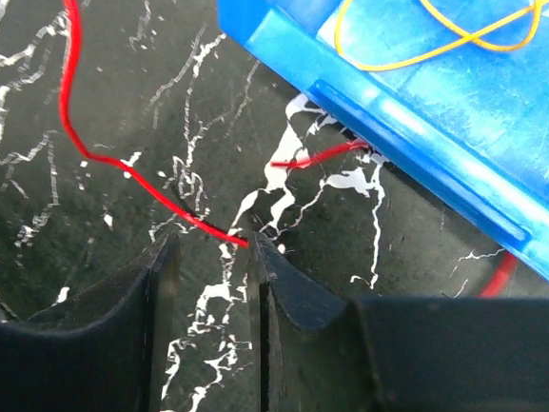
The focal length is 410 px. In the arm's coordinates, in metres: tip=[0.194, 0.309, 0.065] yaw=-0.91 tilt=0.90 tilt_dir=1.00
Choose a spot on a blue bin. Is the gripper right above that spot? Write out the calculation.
Blue bin: pixel (418, 168)
Going straight down, the gripper lands at: (257, 225)
Gap right in the picture ~ 0.068 m
Gap up in the picture ~ 0.026 m
Picture right, in the arm's axes = (cos(yaw), sin(yaw)) = (cos(-0.91), sin(-0.91)) = (0.614, -0.790)
Picture up, in the arm's axes = (-sin(yaw), cos(yaw)) = (0.790, 0.614)
Move = gap right * picture right + gap up * picture up = 0.068 * (0.614, -0.790) + 0.026 * (0.790, 0.614) = (0.062, -0.038) m
Target = tip + move = (0.194, 0.309) + (0.062, -0.038) = (0.256, 0.271) m
Length of the move = sqrt(0.062**2 + (-0.038)**2) = 0.073 m
Lined up (within 0.02 m)? 0.073 >= 0.02, so no
